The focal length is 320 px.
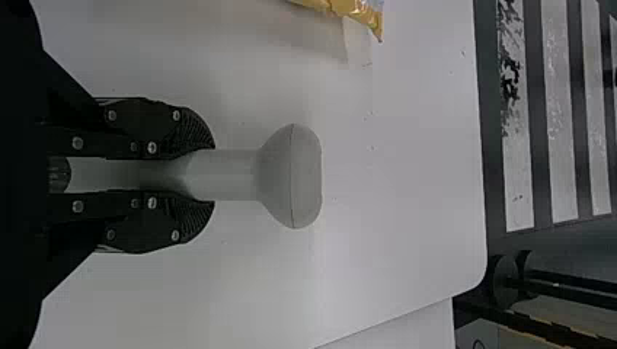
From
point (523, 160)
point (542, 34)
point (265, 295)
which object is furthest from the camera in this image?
point (542, 34)

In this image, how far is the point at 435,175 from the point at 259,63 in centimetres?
24.8

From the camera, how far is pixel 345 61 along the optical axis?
312 millimetres

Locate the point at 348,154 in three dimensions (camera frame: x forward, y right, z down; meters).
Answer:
(0.308, 0.034, -0.018)

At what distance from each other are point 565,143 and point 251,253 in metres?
3.268

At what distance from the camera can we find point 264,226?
255 mm

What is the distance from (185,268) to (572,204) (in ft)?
11.049

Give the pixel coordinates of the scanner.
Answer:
(290, 175)

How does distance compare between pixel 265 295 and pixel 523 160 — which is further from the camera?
pixel 523 160

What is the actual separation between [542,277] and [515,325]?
48.07 inches

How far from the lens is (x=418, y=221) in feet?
1.185

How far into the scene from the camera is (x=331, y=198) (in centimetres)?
29.3

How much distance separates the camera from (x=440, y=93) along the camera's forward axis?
39.8cm

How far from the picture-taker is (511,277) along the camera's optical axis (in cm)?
192.3

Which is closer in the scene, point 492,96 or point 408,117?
point 408,117

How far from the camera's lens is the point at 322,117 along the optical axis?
293 millimetres

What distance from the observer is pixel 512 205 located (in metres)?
2.071

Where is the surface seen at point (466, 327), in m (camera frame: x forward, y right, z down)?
(1.711, 0.835, 0.847)
